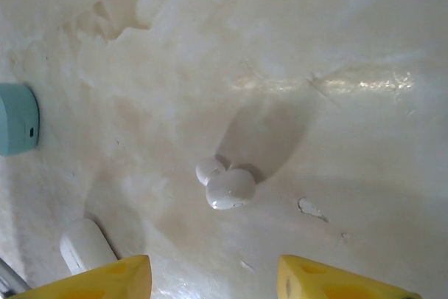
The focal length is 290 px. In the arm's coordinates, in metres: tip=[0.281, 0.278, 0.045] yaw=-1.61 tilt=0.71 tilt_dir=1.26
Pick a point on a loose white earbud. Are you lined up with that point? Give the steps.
Loose white earbud: at (227, 184)
Going straight down, the gripper lands at: (266, 227)
Offset right in the image ~ -0.012 m
Offset up in the image ~ 0.020 m
Image right, in the arm's axes = (cos(yaw), sin(yaw)) = (cos(-1.61), sin(-1.61)) = (-0.039, -0.999)
Image up, in the arm's axes = (-sin(yaw), cos(yaw)) = (0.999, -0.039)
Move = offset right * image right + offset up * image up = -0.012 * (-0.039, -0.999) + 0.020 * (0.999, -0.039) = (0.020, 0.011) m
New position = tip + move = (0.281, 0.278) + (0.020, 0.011) = (0.301, 0.289) m
Distance to move = sqrt(0.020**2 + 0.011**2) = 0.023 m
Lined up (within 0.02 m)? 0.023 >= 0.02, so no
